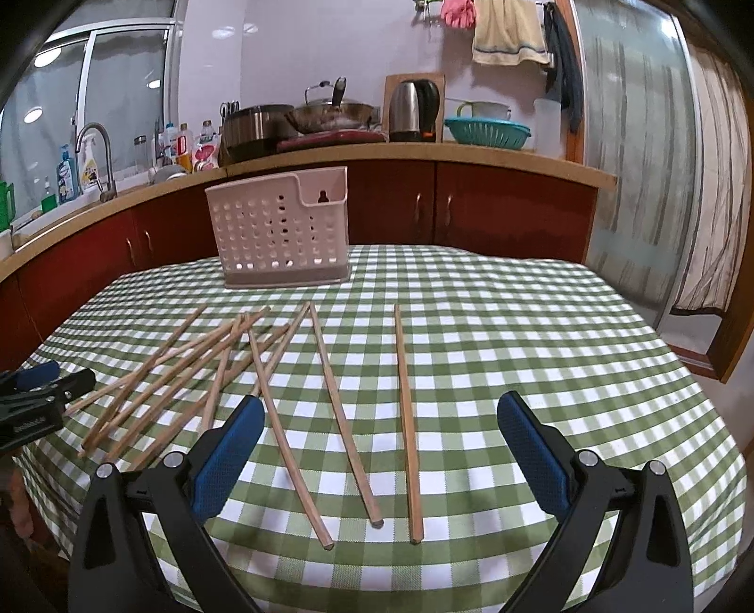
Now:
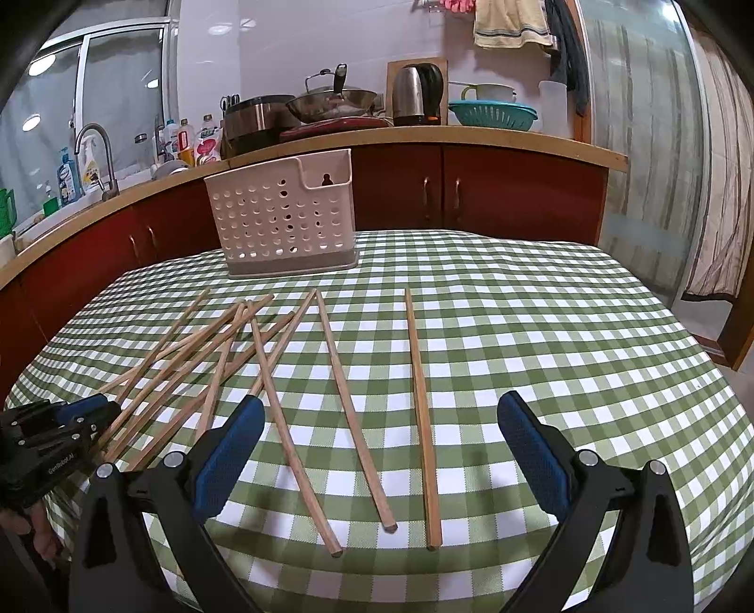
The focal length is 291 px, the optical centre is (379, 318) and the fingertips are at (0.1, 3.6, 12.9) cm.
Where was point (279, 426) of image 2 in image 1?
[275, 430]
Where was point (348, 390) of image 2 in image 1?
[339, 399]
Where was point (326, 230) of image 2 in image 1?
[321, 246]
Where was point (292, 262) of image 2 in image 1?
[287, 275]
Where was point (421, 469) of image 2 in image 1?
[406, 472]
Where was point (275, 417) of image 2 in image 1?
[272, 422]
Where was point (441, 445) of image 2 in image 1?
[424, 450]
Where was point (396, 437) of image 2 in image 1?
[383, 442]
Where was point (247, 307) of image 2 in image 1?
[245, 318]
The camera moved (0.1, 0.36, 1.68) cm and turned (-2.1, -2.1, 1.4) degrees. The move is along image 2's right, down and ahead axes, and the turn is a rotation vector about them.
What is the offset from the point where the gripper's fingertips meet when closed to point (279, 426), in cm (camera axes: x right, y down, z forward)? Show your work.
Same point in image 1: (275, 430)
Lens distortion: too large to triangulate
Depth by eye ≈ 15.6 cm
Right of the camera ≈ -5.9 cm
Down from the camera ≈ 6.4 cm
Offset = (right, down, depth) - fingertips = (-5.9, 6.4, 15.6) - (0.1, 3.6, 12.9) = (-6.0, 2.8, 2.7) cm
Would closing now pinch that exact spot? no
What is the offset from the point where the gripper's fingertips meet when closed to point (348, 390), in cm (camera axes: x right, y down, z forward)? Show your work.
Same point in image 1: (339, 399)
Lens distortion: small
Without the rotation = (339, 399) rotated by (2.1, 2.1, -1.4) degrees = (352, 388)
Parallax in x = 352 - 348 = 4 px, too small to triangulate
Depth by eye ≈ 18.2 cm
Right of the camera ≈ -2.0 cm
Down from the camera ≈ 4.7 cm
Offset = (right, down, depth) - fingertips = (-2.0, 4.7, 18.2) - (0.1, 3.6, 12.9) = (-2.1, 1.1, 5.3) cm
Would closing now pinch that exact spot? no
